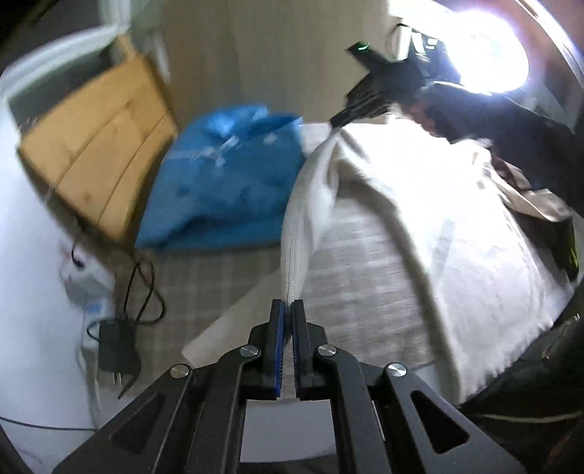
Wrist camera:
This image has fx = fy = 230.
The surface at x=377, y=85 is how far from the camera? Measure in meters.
approx. 0.141 meters

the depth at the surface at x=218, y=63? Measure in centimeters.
approx. 31.7 centimeters

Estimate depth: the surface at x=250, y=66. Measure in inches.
approx. 13.3 inches

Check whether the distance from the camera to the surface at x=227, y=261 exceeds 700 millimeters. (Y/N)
N

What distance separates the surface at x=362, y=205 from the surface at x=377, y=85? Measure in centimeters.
approx. 24.5 centimeters

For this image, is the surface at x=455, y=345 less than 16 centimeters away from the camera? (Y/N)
N

